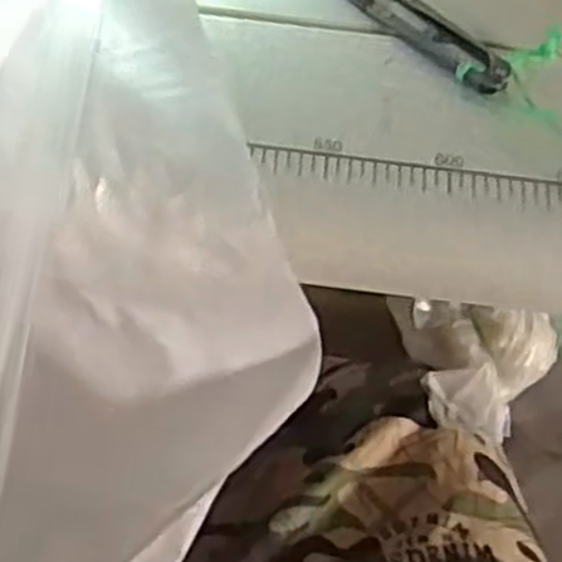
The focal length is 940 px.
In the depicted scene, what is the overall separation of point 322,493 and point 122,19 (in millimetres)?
263

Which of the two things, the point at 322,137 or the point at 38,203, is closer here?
the point at 38,203

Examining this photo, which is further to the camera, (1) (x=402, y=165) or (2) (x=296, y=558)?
(2) (x=296, y=558)

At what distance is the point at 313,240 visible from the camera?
14.79 inches

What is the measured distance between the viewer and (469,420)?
0.542 m

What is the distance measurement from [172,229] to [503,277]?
0.439ft

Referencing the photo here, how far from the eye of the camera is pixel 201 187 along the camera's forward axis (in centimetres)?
37.0

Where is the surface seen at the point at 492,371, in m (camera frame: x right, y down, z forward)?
(0.122, 0.052, 0.545)

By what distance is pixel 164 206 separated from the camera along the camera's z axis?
14.52 inches

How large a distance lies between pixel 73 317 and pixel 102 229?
0.166 feet

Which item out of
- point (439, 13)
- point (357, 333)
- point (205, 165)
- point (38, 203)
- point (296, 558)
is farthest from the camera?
point (357, 333)

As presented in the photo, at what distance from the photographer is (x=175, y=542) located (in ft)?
1.442

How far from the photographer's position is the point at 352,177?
37.6cm

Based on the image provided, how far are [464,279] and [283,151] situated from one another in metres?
0.090

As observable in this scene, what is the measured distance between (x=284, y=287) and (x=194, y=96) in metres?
0.087

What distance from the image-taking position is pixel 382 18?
1.340ft

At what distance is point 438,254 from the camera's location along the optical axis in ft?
1.244

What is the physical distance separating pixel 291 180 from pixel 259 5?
0.087 meters

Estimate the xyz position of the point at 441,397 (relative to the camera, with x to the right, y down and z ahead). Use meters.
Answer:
(0.093, 0.068, 0.545)

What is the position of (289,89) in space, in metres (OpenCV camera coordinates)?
(0.004, -0.079, 0.390)

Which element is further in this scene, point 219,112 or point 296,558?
point 296,558

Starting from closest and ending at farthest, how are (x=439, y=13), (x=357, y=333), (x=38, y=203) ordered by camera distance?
(x=38, y=203), (x=439, y=13), (x=357, y=333)

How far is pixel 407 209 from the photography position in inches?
14.77
